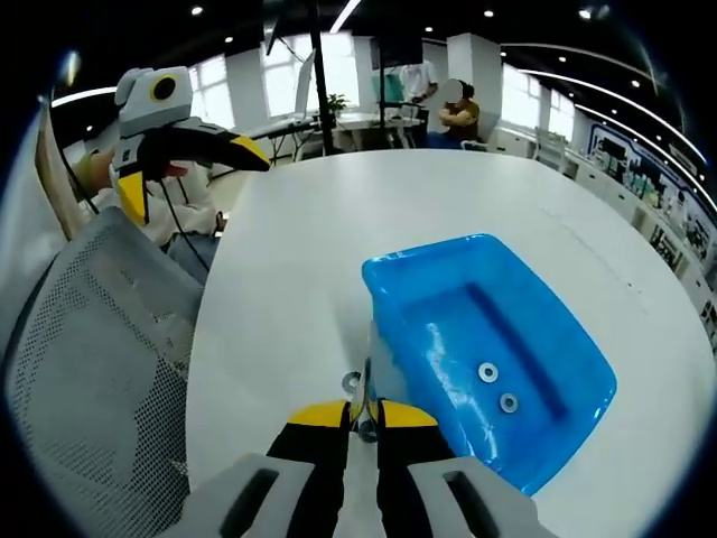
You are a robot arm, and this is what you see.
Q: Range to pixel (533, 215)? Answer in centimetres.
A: Approx. 32.3 cm
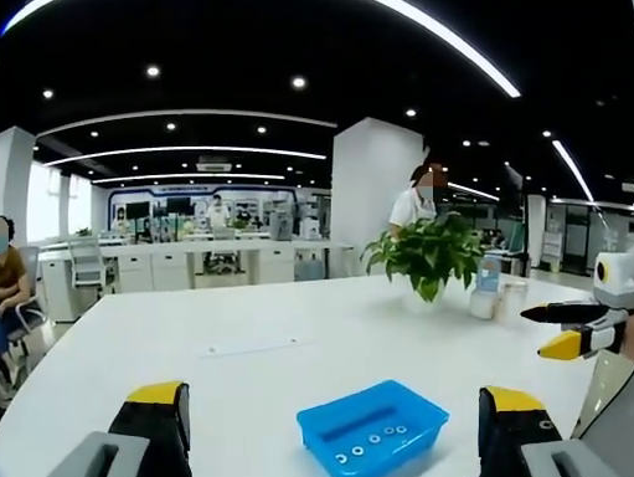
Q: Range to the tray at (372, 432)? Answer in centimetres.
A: Approx. 28.5 cm
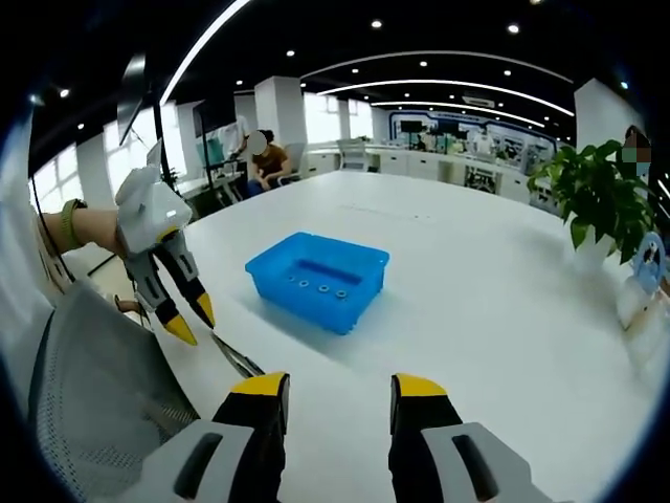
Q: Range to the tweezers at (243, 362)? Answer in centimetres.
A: Approx. 21.6 cm
